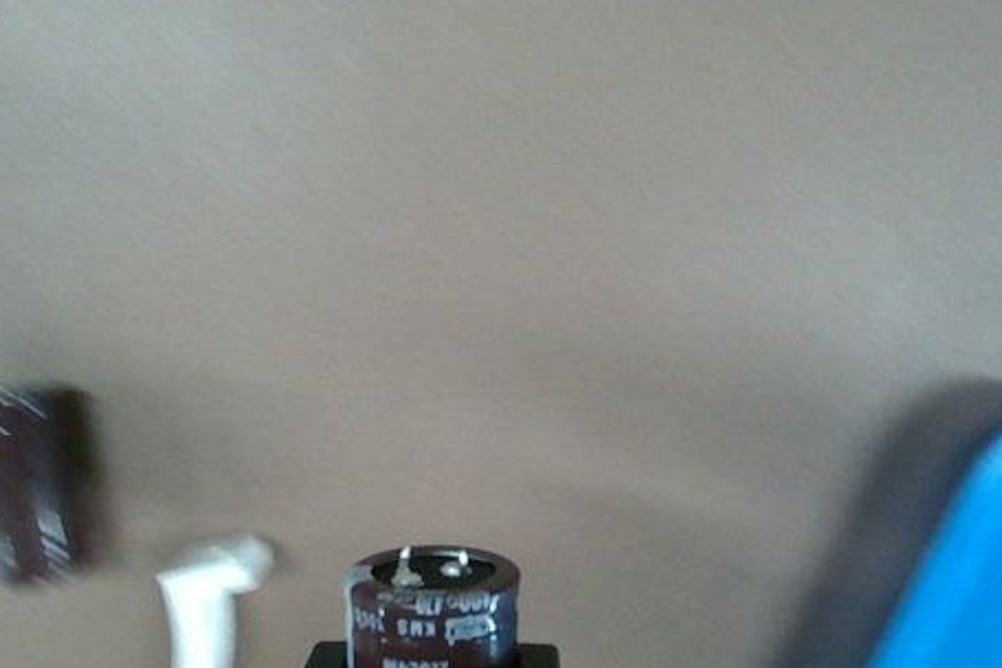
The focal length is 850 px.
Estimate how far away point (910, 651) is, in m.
0.273
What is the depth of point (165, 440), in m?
0.288
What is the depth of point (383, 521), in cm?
29.5
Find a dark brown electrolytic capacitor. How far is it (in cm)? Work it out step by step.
Position in the image: (27, 436)
Edge pixels: (21, 388), (43, 580)
Size in the image = √((43 - 21)² + (580 - 388)²) = 193 px
Physical size ≈ 6.2 cm
Depth = focal length · physical size / size in the image = 850 · 6.2 / 193 = 27.3 cm
